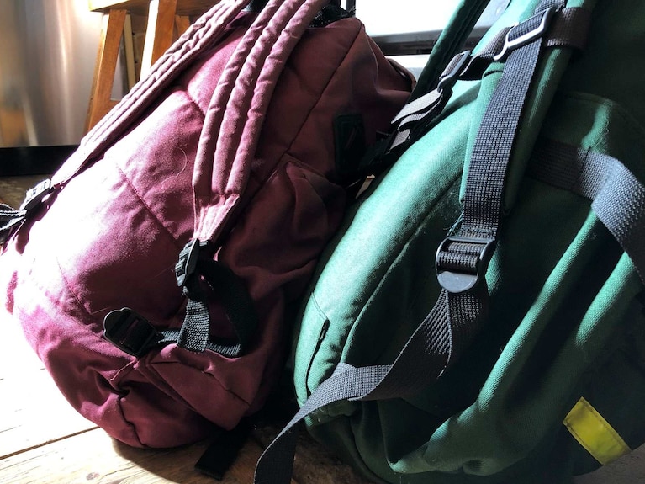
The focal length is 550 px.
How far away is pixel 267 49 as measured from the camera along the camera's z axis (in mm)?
506

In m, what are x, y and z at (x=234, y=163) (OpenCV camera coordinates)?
(-0.08, -0.07, 0.47)

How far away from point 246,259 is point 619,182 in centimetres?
29

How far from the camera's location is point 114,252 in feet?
1.56

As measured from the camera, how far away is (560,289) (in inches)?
13.4

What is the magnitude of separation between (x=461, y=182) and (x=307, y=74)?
0.67 feet

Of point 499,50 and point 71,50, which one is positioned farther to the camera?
point 71,50

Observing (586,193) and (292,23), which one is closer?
(586,193)

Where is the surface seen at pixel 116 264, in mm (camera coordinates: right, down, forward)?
(-180, 20, 472)

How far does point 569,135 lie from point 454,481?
0.90ft

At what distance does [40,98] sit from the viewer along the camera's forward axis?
61.3 inches

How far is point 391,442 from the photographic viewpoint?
41 centimetres

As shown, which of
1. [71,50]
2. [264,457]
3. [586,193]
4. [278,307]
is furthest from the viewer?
[71,50]

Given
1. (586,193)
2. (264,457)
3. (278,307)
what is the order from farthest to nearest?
(278,307), (264,457), (586,193)

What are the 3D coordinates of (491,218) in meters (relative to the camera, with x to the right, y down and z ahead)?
(0.11, -0.01, 0.35)

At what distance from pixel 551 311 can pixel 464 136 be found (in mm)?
134

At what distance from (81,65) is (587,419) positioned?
165 centimetres

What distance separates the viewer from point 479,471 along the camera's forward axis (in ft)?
1.27

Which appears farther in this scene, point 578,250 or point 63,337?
point 63,337

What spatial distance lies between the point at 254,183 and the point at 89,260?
0.53 ft

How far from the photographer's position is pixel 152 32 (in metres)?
1.17

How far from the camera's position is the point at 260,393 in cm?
50

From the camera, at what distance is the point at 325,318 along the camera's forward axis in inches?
17.0
